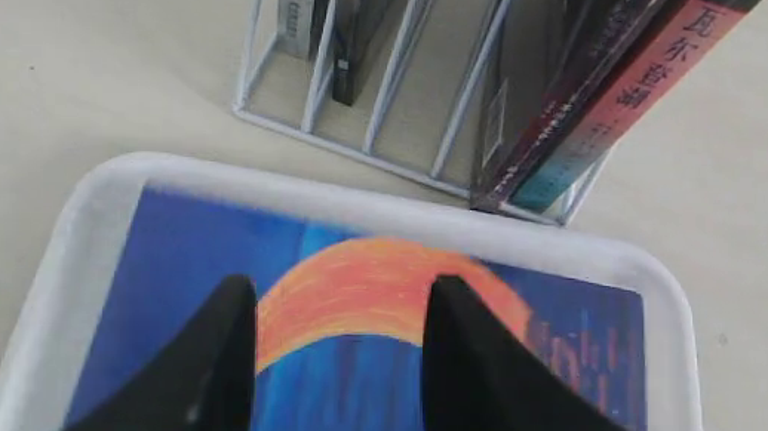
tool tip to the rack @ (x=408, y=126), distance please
It measures 0.240 m.
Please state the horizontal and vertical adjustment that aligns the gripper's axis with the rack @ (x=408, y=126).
The gripper should go 0.032 m right and 0.049 m down.
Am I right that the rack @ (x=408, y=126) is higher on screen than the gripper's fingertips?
Yes.
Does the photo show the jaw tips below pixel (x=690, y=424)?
No.
